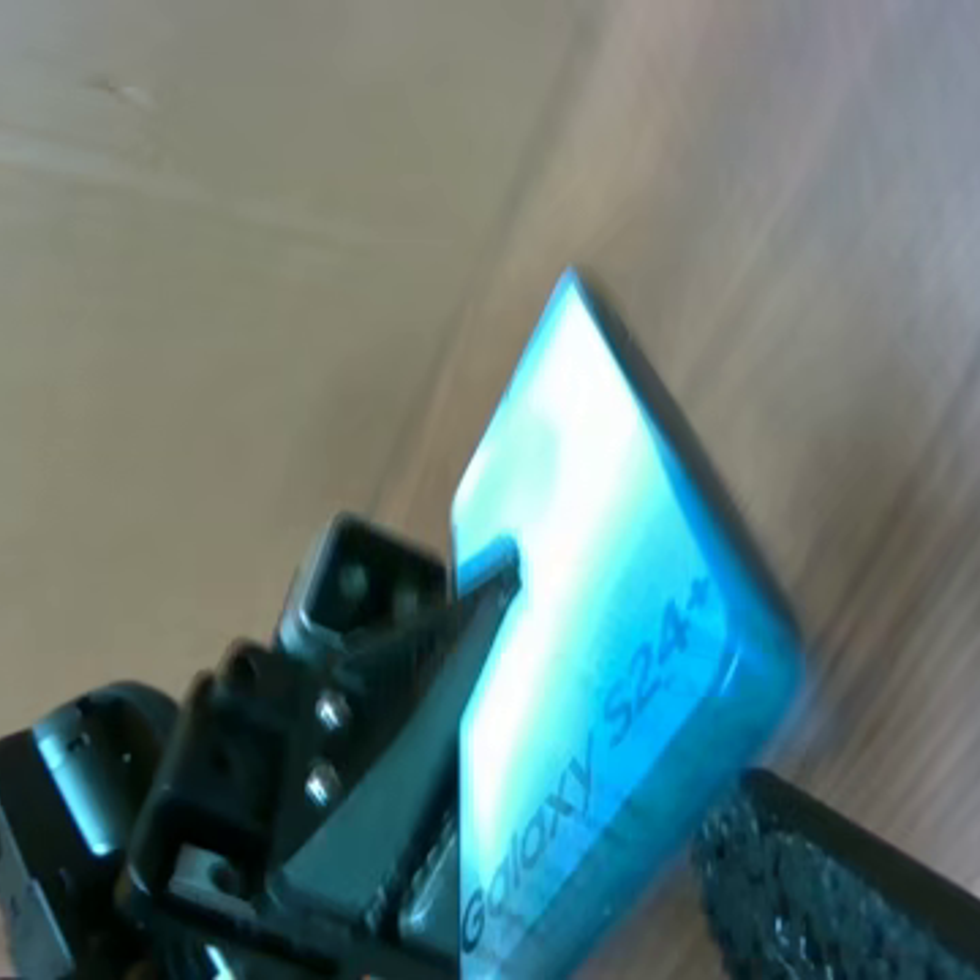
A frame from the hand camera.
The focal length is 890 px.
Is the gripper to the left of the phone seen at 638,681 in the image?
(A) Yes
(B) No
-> A
